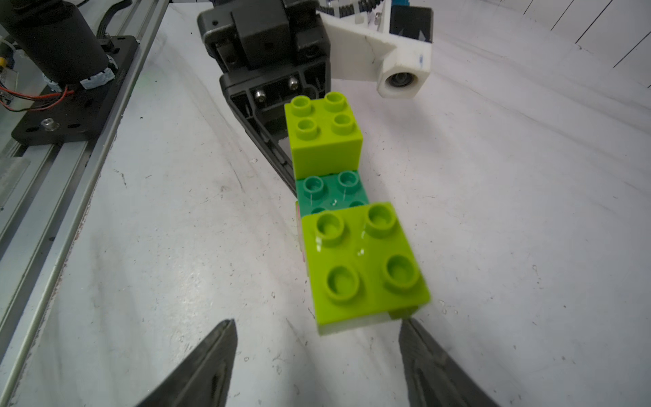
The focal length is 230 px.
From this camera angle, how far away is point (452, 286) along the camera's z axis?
0.552 feet

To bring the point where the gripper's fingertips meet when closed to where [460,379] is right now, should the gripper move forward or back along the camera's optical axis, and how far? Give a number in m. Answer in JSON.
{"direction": "back", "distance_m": 0.032}

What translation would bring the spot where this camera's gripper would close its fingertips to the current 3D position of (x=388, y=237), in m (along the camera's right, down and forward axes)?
(0.021, -0.041, -0.024)

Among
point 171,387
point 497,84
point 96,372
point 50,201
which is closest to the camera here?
point 171,387

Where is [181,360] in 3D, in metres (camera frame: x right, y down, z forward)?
(-0.081, 0.086, 0.134)

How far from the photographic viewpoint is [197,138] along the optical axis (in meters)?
0.24

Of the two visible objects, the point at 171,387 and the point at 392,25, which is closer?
the point at 171,387

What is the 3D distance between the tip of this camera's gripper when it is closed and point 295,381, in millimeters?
59

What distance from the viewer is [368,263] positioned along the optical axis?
6.7cm

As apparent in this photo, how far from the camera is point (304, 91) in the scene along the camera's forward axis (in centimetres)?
13.9

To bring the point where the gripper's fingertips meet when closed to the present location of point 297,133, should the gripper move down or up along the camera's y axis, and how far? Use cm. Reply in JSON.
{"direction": "up", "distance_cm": 7.9}

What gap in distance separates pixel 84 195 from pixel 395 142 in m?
0.29

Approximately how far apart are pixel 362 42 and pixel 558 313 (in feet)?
0.74

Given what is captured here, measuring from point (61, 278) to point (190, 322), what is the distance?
9.7 cm

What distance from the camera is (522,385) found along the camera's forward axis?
0.14 m

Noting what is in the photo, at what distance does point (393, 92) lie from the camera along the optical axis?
177 mm

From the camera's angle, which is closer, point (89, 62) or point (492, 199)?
point (492, 199)

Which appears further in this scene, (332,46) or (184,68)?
(184,68)

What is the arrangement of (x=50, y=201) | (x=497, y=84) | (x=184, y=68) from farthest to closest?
(x=497, y=84) > (x=184, y=68) > (x=50, y=201)

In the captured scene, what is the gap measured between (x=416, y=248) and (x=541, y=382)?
0.326ft

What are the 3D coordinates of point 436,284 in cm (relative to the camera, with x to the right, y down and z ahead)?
(8.7, 5.6, 16.8)

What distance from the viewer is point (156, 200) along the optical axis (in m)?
0.19

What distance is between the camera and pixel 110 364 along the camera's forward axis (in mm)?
131

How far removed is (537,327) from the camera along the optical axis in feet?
0.51

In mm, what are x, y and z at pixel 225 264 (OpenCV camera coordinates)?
(-68, 42, 166)

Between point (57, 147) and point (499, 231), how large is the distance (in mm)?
413

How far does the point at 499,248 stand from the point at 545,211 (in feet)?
0.23
